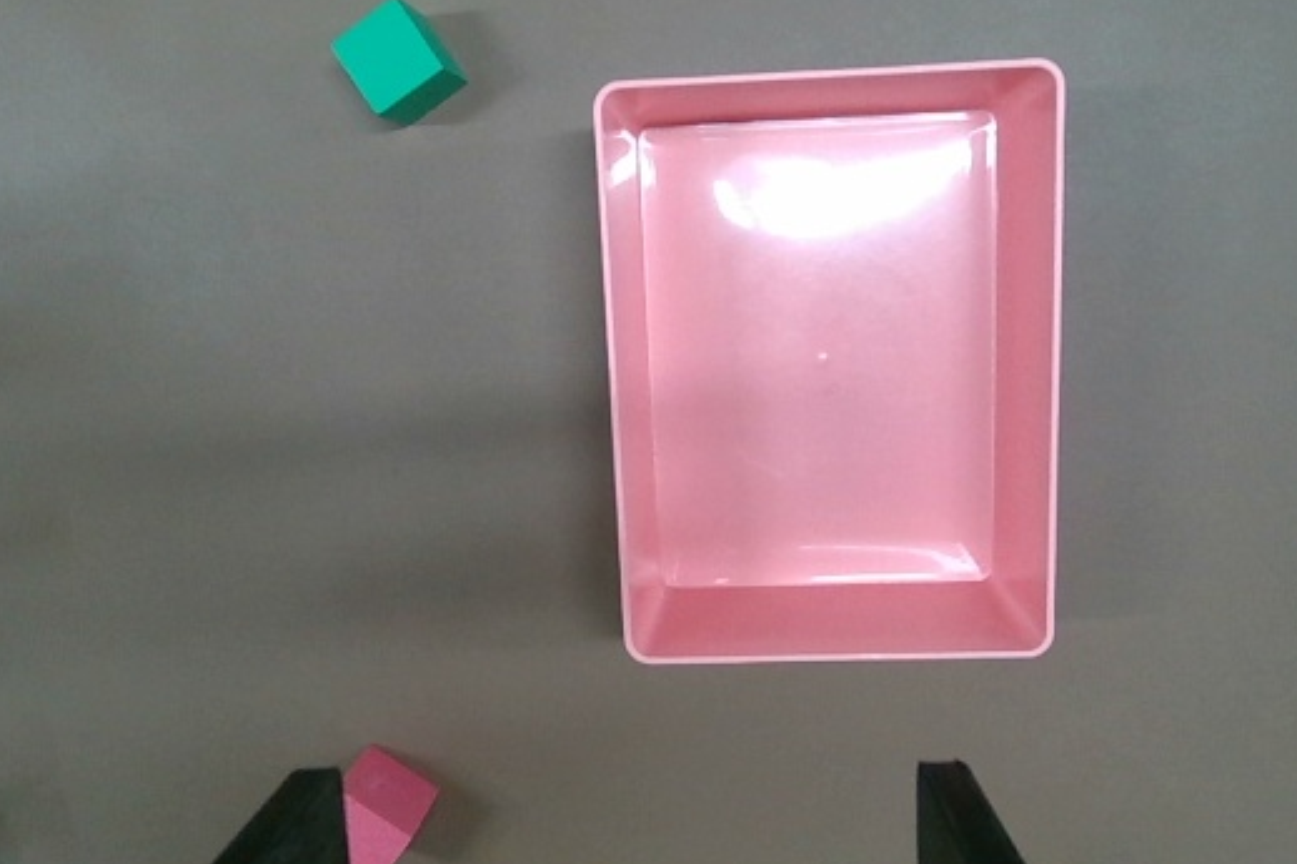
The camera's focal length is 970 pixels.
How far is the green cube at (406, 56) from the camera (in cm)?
56.2
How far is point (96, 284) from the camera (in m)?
0.639
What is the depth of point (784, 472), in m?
0.631
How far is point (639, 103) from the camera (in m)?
0.542
